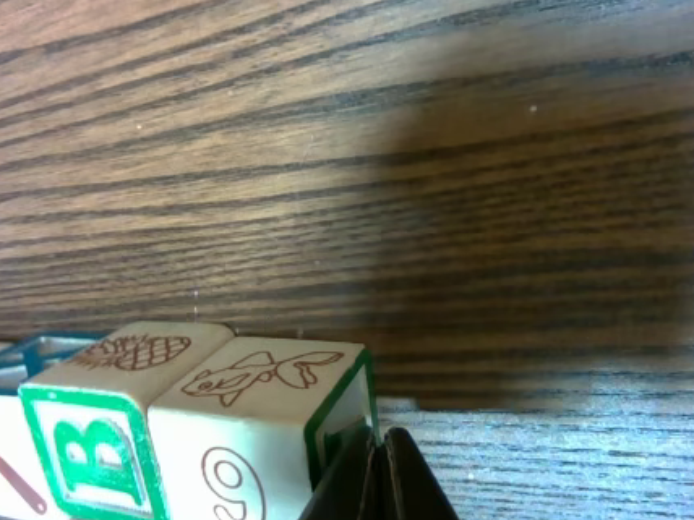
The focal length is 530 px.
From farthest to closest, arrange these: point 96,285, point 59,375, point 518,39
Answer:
point 96,285 → point 59,375 → point 518,39

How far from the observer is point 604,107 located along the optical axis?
0.077 metres

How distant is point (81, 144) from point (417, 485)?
0.099 metres

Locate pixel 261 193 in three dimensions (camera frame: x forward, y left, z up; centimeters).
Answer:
(10.4, 1.6, 1.3)

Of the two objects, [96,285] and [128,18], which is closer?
[128,18]

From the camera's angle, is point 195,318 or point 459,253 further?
point 195,318

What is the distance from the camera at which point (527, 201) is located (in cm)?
8.6

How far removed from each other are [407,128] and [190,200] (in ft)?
0.159

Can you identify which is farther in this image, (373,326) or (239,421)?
(373,326)

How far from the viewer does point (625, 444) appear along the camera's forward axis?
0.092 metres

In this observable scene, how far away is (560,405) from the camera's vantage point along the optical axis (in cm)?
9.4

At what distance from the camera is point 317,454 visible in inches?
3.23

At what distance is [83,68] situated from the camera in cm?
11.1

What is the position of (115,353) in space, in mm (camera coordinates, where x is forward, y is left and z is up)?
(108, 46, -19)

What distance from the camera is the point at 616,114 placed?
0.077m

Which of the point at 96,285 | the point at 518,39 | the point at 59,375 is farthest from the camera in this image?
the point at 96,285

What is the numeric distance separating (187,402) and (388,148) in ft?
0.181

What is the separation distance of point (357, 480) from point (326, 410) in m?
0.015

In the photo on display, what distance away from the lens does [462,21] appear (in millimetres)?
81

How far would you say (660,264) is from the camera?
8.1 cm

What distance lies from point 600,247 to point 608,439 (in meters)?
0.037

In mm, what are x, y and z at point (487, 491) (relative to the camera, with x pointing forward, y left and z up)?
(106, -29, -48)

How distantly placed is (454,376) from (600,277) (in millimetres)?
33
